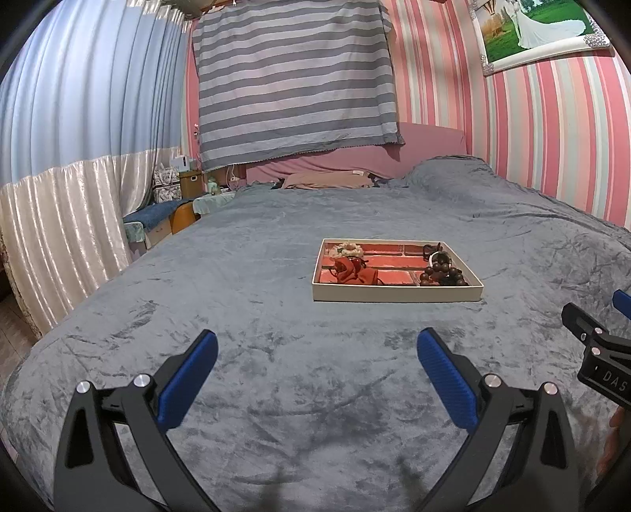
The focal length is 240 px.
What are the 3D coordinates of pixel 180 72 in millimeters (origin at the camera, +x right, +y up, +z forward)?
(-1377, 1884, 1623)

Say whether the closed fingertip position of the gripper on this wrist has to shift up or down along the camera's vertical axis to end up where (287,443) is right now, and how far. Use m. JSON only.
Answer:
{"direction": "down", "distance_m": 0.151}

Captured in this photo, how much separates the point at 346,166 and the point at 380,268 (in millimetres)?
1580

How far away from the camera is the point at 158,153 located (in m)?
1.739

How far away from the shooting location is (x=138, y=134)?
142.1cm

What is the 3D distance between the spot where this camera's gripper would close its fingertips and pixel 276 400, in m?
0.177

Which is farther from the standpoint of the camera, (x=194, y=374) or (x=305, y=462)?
(x=305, y=462)

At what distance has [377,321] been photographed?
370 millimetres

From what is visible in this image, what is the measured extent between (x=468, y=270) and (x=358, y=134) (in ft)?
5.628

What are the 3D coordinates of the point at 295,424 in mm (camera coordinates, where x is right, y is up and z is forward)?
(-22, -176, 213)

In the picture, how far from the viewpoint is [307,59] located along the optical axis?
1527 millimetres

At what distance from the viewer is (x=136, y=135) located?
1.411 metres

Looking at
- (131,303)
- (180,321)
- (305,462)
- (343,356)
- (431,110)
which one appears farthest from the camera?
(431,110)

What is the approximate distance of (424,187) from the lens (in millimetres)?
1455

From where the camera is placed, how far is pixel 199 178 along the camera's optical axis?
2.092m

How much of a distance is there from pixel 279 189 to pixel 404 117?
1324mm

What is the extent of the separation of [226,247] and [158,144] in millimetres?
1849

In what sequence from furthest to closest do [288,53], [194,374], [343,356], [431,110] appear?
[431,110], [288,53], [343,356], [194,374]

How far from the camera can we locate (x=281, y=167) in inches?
76.48

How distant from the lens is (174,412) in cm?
6.2

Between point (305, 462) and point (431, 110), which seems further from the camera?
point (431, 110)

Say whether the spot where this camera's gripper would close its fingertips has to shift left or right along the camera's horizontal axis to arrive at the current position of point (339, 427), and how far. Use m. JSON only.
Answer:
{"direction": "right", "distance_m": 0.024}

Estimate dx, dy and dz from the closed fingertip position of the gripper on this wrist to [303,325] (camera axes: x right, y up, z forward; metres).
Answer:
(-0.020, -0.070, 0.240)

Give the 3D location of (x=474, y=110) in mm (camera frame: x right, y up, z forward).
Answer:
(1387, 1299, 1505)

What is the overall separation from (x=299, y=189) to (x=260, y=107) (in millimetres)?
890

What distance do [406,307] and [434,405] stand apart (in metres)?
0.201

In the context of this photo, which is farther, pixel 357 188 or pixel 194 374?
pixel 357 188
